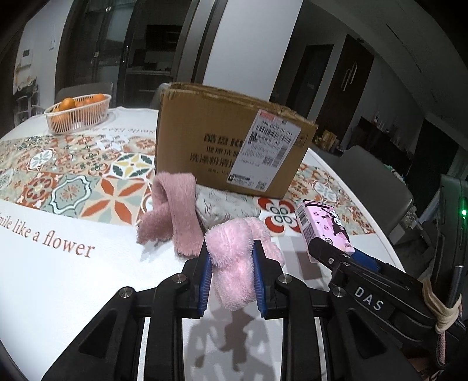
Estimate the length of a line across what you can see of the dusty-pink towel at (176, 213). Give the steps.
Physical span ≈ 8.5 cm
Endpoints: (168, 240), (188, 173)
Apparent span = √((188 − 168)² + (240 − 173)²) = 70 px
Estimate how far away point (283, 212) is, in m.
0.309
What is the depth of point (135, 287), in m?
0.149
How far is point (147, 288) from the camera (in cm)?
15.3
